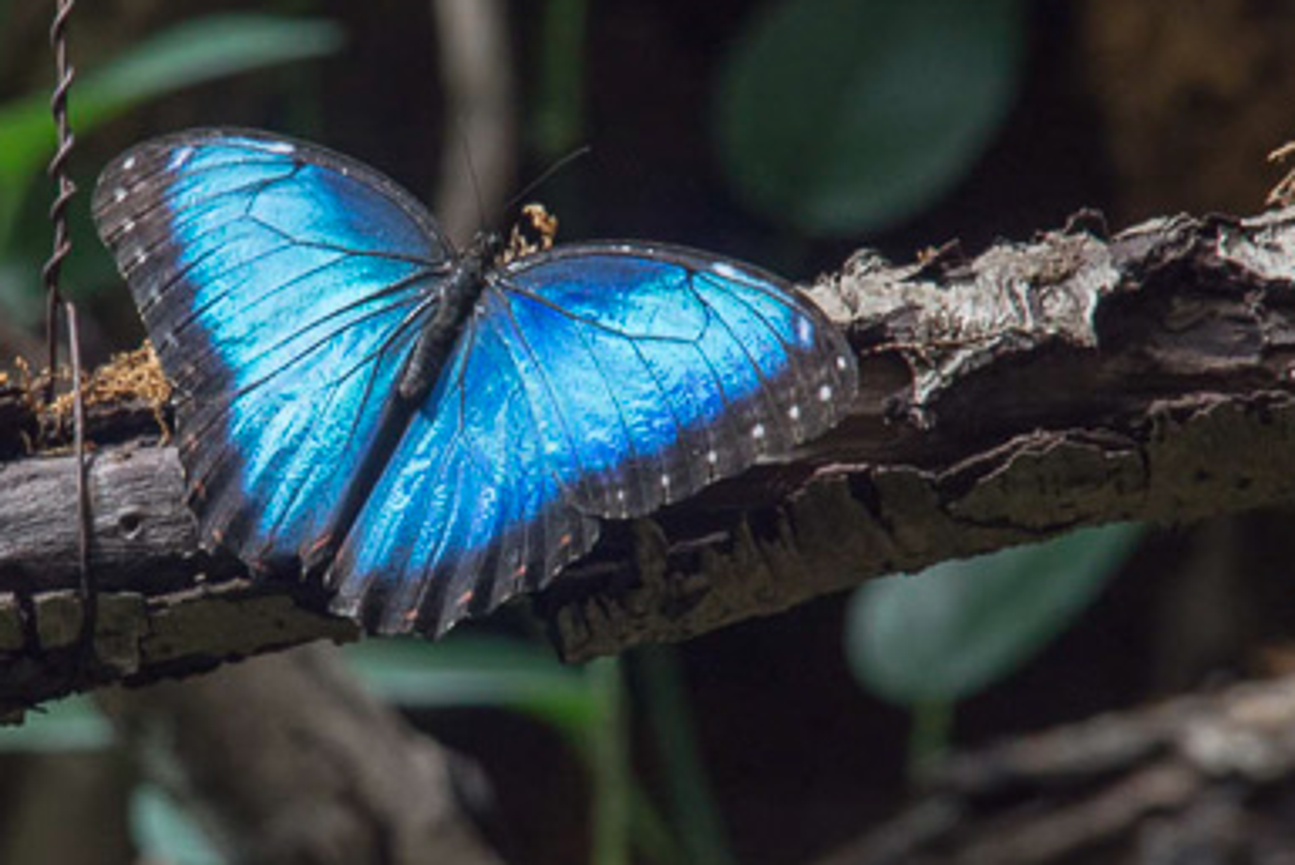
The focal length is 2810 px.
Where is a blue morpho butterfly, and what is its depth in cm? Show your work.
Location: (442, 375)
Edge pixels: (139, 307), (825, 429)
Size in pixels = √((825 - 139)² + (429 - 307)²) = 697 px
Physical size ≈ 9.1 cm
Distance = focal length × physical size / size in pixels = 2810 × 9.1 / 697 = 36.7 cm
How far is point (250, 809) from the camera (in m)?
0.509
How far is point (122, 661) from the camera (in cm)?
34.8
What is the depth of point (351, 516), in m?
0.348
